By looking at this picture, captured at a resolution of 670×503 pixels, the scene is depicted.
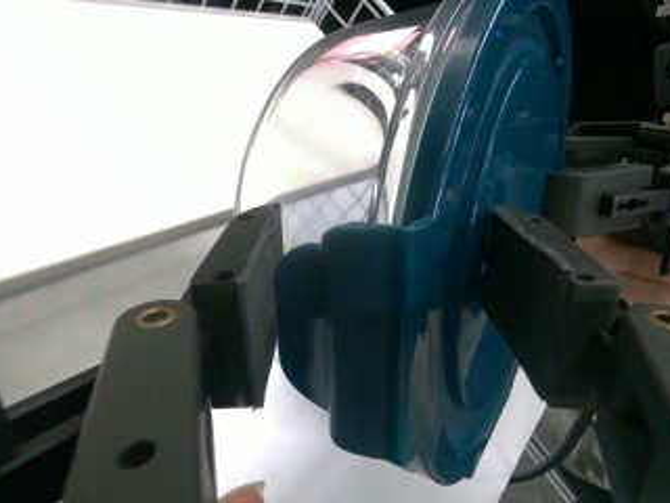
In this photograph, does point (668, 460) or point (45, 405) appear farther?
point (45, 405)

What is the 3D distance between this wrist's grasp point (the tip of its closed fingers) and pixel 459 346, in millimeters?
27

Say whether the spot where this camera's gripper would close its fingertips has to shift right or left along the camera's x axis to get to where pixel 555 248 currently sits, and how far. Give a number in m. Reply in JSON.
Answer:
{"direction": "right", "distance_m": 0.028}

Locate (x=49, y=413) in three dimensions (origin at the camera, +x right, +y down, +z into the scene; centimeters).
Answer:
(-4.4, 2.5, 7.1)

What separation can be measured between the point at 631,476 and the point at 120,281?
0.374m

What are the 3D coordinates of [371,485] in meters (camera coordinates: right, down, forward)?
(0.033, 0.206, 0.398)

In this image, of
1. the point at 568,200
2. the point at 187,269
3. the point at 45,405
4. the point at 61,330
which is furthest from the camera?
the point at 187,269

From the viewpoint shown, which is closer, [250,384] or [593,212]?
[250,384]

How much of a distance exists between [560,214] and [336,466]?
1.030 feet

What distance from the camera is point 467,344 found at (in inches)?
4.83

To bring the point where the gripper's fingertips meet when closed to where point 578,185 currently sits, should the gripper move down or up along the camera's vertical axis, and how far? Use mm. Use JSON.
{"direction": "up", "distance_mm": 25}

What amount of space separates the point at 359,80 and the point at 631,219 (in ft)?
0.393

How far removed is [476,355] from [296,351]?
2.19 inches

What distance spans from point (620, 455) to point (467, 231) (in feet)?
0.169

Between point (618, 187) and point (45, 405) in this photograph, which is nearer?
point (45, 405)

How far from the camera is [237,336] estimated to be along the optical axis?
3.18 inches

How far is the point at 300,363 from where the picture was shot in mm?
115

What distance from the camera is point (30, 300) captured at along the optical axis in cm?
32.9

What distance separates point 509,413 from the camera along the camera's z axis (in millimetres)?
530

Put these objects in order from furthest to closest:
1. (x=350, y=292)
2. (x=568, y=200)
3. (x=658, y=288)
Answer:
(x=658, y=288), (x=568, y=200), (x=350, y=292)

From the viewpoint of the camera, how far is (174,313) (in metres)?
0.078

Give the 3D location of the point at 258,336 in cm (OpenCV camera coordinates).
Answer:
(-1.4, 1.6, 8.8)

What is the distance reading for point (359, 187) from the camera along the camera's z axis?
0.368ft

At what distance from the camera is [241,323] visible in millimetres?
80

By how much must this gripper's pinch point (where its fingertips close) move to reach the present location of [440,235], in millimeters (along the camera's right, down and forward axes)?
(7, -5, -15)

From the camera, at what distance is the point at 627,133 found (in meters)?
0.231

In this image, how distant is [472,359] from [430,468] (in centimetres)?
3.2
